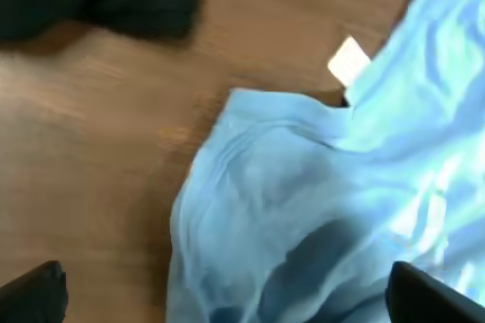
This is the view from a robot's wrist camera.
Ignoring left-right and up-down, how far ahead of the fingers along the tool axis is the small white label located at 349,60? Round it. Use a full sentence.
For the fingertips to be even with the small white label located at 349,60, the arm must advance 17 cm.
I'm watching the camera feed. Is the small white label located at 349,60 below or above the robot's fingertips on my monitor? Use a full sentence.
In the picture, the small white label located at 349,60 is above the robot's fingertips.
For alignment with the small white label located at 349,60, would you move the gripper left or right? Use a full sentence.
The small white label located at 349,60 lies to the gripper's right.
